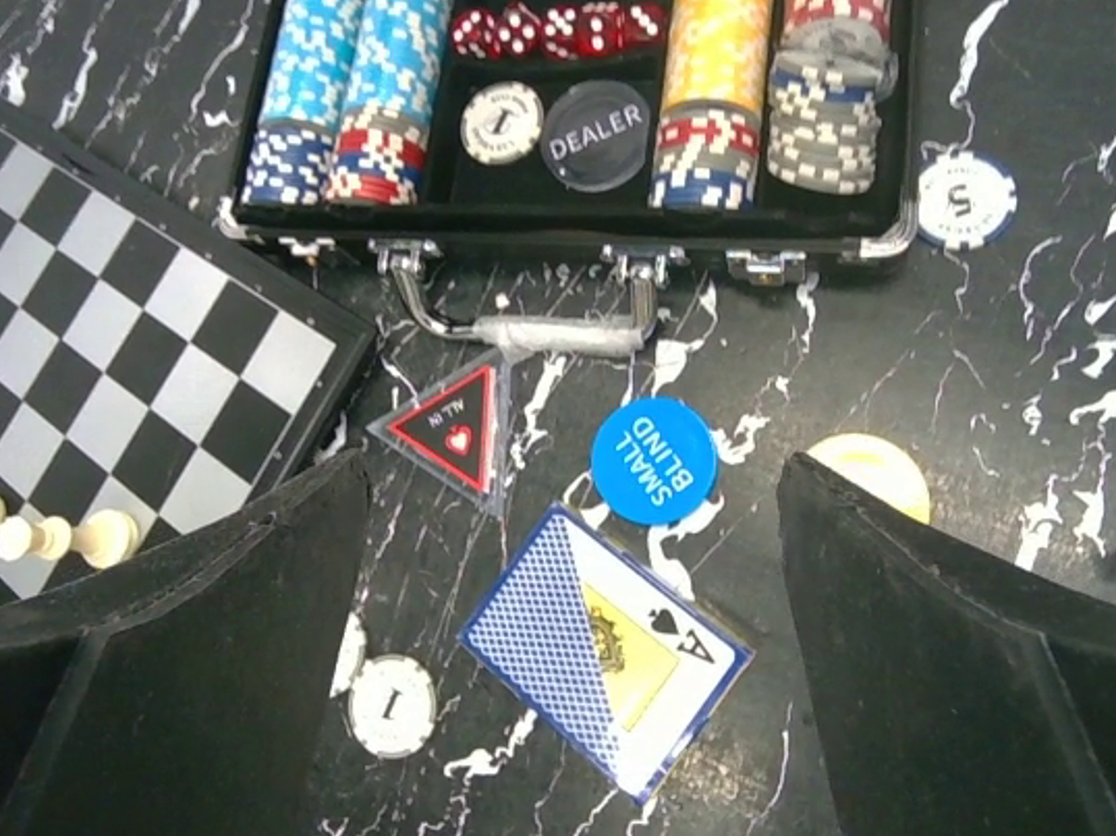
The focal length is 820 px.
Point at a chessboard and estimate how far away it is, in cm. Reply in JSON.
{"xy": [113, 357], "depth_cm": 38.9}
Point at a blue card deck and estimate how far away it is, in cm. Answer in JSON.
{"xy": [625, 669], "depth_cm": 29.0}
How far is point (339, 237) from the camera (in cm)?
34.8
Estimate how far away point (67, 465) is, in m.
0.38
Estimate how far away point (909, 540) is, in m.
0.10
